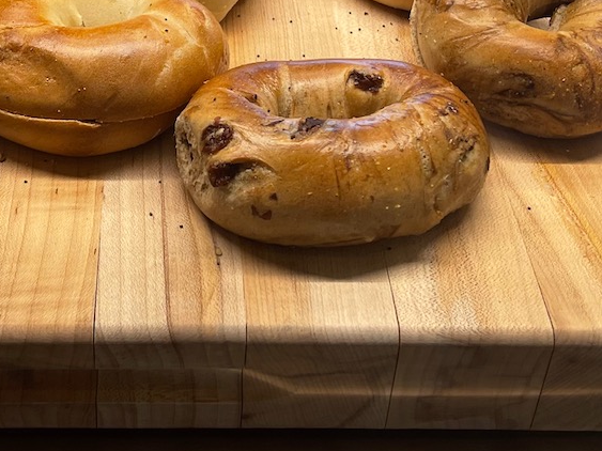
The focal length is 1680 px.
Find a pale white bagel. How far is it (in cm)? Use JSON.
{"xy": [83, 58], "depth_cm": 64.3}
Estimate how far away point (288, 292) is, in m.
0.597
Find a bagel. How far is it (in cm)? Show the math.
Position in the image: (330, 150)
Edge pixels: (176, 153), (488, 150)
Size in the image = sqrt((488 - 176)**2 + (153 - 150)**2) = 312 px
Physical size ~ 11.3 cm
Distance from the camera = focal length * physical size / size in the image = 1680 * 11.3 / 312 = 60.8 cm
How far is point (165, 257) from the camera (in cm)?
61.2
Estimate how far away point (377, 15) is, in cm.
74.8
